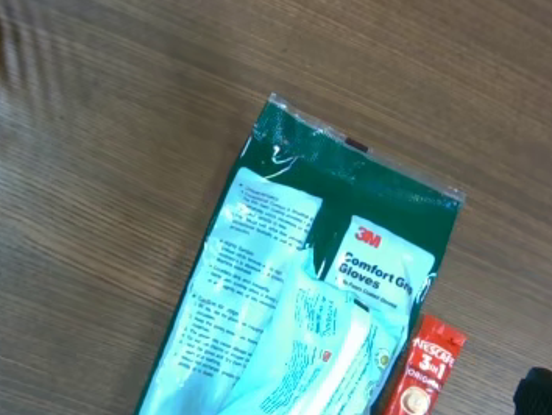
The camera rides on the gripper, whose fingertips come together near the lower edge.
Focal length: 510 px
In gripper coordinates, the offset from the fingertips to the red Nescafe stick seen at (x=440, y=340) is 114 millimeters to the right, 126 millimeters down and 172 millimeters forward.
